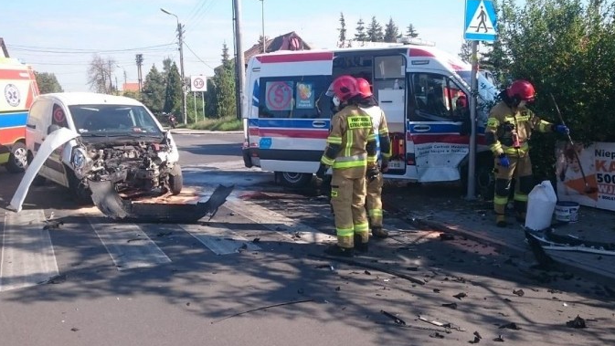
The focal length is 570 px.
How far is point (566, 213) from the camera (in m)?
7.293
